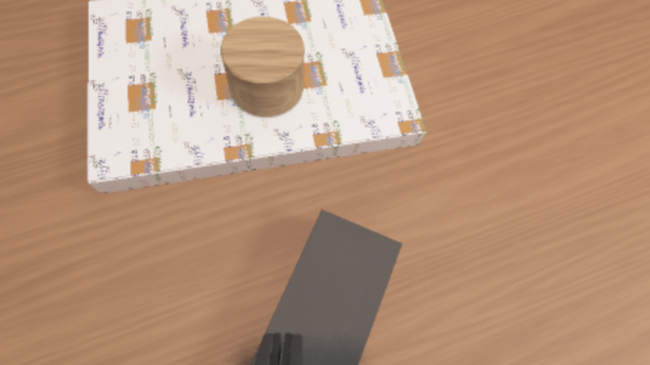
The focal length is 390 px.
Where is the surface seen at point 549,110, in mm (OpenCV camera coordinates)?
(166, -52, 297)

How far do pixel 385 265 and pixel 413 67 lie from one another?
0.164m

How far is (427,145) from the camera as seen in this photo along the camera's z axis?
10.94 inches

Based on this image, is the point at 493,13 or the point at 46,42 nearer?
the point at 46,42

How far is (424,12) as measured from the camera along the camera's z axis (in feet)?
1.078

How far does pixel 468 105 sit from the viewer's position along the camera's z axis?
0.965 ft

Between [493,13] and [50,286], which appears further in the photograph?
[493,13]

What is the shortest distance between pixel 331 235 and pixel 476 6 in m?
0.242

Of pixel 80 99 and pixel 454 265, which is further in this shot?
pixel 80 99

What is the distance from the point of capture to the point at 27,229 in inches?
9.19

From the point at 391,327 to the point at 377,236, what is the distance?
0.181ft

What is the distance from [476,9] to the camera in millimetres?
334

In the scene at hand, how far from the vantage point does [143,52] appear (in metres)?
0.272

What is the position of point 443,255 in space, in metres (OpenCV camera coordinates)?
(0.075, 0.047, 0.246)

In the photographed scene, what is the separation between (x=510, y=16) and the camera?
33.3 centimetres

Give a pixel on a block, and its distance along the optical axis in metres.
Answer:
[332, 311], 0.203 metres

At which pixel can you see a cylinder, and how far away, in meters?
(264, 65), 0.228 meters

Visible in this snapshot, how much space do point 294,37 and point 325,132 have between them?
60 millimetres

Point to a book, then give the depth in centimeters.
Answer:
[191,106], 25.6 centimeters

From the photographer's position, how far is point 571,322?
234 mm
